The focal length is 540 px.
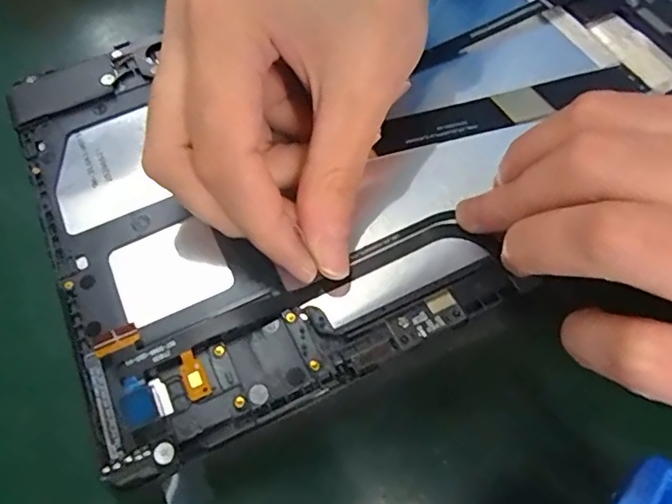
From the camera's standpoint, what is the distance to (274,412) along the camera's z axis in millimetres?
144

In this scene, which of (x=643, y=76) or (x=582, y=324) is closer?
(x=582, y=324)

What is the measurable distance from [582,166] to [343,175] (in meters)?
0.059

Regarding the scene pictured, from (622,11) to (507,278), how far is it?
12.4 centimetres

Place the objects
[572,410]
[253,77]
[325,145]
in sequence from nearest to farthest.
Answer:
[253,77]
[325,145]
[572,410]

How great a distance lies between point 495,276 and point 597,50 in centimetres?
10.4

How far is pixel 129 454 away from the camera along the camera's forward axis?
0.444ft

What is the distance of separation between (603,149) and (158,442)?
5.03 inches

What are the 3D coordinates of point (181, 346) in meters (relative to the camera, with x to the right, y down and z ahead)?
(-0.043, 0.025, 0.146)

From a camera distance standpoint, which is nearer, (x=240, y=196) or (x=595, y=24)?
(x=240, y=196)

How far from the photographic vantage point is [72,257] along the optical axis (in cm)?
16.2

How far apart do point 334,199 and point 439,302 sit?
0.135 feet

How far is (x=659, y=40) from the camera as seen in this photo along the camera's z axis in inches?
8.00

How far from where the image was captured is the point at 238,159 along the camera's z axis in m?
0.134

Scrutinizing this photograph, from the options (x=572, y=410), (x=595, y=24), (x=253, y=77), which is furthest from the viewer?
(x=595, y=24)

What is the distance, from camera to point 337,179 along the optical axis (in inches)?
6.00

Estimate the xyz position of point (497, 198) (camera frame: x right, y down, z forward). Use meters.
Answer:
(0.044, -0.016, 0.156)

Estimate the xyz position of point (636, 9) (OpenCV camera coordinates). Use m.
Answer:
(0.111, -0.092, 0.209)

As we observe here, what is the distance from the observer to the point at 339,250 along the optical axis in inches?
6.07

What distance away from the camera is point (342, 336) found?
0.152 metres

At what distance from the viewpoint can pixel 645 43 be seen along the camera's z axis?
0.664 ft

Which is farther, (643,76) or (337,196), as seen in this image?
(643,76)
